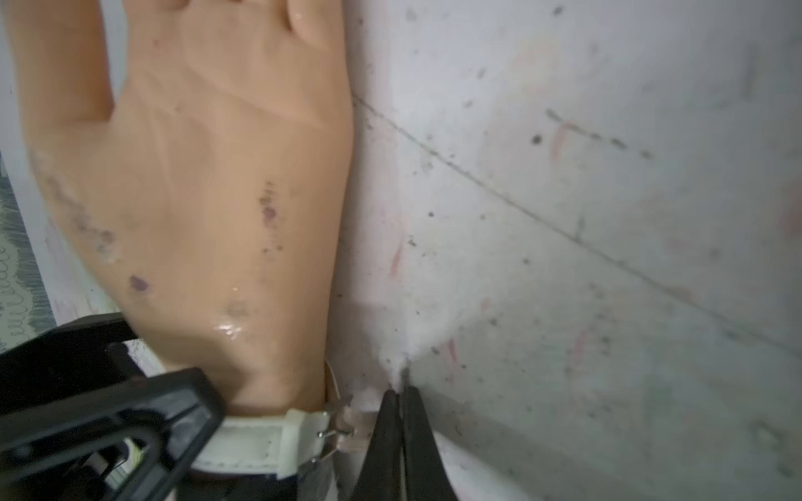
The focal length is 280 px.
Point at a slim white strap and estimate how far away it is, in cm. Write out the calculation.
Location: (255, 446)
Edges: (258, 473), (263, 417)
Size in the image = sqrt((263 - 258)^2 + (473 - 417)^2) = 56 px
Physical size: about 1.6 cm
Depth = focal length * physical size / size in the image = 280 * 1.6 / 56 = 8.0 cm
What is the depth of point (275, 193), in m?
0.072
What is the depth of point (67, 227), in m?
0.073
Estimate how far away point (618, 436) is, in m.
0.067
